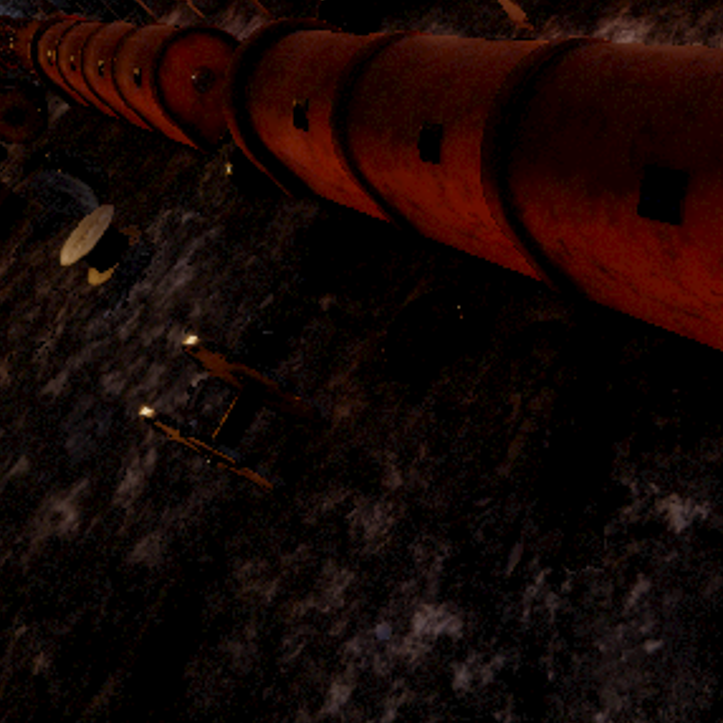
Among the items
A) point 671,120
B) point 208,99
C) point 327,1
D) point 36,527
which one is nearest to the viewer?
point 671,120

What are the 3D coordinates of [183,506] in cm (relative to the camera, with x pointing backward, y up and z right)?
(-1087, -185, -231)

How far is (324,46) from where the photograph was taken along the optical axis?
10589 millimetres

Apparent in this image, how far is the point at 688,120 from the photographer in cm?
569

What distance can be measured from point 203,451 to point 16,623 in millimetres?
4948

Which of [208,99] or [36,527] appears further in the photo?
[208,99]

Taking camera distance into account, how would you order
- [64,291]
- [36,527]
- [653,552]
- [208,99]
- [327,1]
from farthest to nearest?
[64,291] > [208,99] > [327,1] > [36,527] > [653,552]

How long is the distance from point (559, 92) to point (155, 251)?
10853mm

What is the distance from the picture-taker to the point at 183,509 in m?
10.8

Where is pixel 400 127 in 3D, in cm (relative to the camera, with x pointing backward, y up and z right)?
(-866, 258, 44)

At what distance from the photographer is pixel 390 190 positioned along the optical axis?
9675 mm

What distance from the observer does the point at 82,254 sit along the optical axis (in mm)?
16234

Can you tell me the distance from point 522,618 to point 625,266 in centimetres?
310

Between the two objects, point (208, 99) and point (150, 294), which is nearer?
point (150, 294)

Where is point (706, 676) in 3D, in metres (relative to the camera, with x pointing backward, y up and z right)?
(-5.84, -2.21, 2.46)

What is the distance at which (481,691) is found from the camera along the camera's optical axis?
6867mm

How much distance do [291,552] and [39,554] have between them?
5394mm

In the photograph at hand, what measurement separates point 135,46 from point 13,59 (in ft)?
54.7

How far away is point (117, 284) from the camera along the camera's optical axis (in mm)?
15778

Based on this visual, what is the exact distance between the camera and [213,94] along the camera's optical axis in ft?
53.8

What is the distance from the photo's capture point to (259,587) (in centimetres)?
914

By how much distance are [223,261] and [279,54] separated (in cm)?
395

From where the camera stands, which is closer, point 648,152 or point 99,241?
point 648,152
